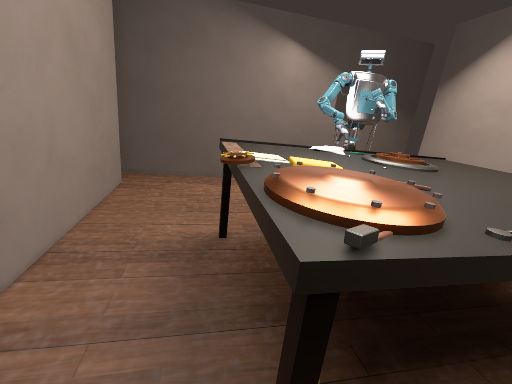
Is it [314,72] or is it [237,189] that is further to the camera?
[314,72]

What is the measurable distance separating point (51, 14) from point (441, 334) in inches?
111.20

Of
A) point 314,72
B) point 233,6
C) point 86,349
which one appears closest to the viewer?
point 86,349

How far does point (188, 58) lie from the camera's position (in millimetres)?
3192

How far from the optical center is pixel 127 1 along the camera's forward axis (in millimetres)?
2884

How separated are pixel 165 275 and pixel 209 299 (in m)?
0.328

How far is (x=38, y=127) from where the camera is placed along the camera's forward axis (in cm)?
142.0

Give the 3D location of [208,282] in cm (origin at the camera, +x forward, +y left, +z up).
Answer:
(142.3, 27.3, -52.1)

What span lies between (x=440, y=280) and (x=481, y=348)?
3.929 ft

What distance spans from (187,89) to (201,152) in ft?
2.804

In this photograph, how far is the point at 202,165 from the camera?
365.1 cm

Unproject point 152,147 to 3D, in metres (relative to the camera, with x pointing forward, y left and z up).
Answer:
(3.430, 1.435, 0.617)

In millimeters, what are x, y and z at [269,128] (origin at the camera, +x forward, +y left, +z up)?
(3692, -202, 948)

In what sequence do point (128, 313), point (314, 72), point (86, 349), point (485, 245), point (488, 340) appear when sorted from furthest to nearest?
point (314, 72)
point (488, 340)
point (128, 313)
point (86, 349)
point (485, 245)

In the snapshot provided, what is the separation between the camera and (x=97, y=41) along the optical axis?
217.3 centimetres

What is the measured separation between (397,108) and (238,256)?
12.512 feet

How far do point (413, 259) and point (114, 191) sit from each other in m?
2.897

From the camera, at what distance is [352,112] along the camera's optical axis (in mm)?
2198

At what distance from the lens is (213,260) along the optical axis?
163.9cm

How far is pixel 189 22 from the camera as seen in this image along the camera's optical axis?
307.4 centimetres

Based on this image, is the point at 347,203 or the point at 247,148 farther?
the point at 247,148

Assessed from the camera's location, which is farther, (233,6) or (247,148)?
(233,6)

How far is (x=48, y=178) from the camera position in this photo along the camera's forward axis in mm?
1535
